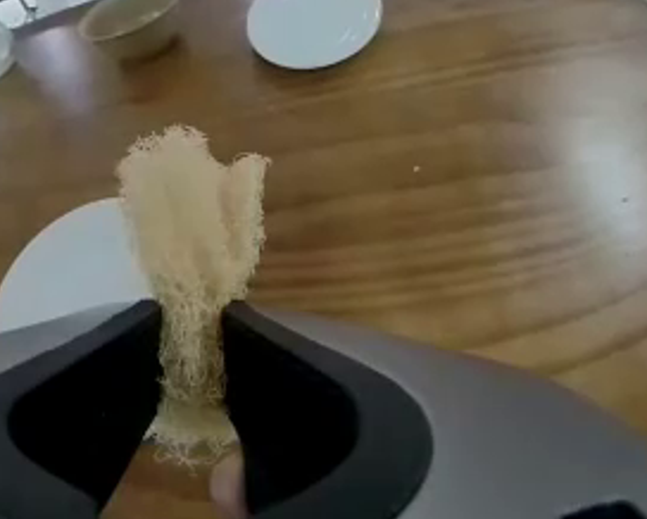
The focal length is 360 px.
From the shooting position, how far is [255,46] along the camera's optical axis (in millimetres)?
255

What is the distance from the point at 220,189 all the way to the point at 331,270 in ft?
0.344

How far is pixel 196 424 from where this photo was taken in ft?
0.376

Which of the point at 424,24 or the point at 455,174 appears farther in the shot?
the point at 424,24

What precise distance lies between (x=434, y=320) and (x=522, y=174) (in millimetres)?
103

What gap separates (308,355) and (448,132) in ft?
0.644

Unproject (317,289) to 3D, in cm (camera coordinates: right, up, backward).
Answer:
(-0.3, -1.5, -19.8)

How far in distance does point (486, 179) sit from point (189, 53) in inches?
10.60

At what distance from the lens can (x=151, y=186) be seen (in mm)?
96

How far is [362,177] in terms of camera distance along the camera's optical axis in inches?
8.72

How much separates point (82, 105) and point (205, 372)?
29.5 cm

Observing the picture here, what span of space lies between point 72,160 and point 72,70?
14.8 cm

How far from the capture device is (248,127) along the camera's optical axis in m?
0.241

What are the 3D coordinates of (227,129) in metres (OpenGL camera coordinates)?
(-0.067, 0.091, -0.241)

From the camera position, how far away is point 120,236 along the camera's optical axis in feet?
0.673

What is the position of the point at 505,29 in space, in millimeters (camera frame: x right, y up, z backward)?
(167, 175, -266)

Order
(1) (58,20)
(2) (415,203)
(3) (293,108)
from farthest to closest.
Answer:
(1) (58,20) > (3) (293,108) > (2) (415,203)

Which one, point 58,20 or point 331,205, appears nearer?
point 331,205

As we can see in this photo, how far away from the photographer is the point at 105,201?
211mm

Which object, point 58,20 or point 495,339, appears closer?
point 495,339

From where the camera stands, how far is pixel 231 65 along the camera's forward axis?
0.269 meters

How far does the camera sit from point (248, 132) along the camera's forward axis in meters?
0.239

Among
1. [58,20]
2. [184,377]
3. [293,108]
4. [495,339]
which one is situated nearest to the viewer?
[184,377]
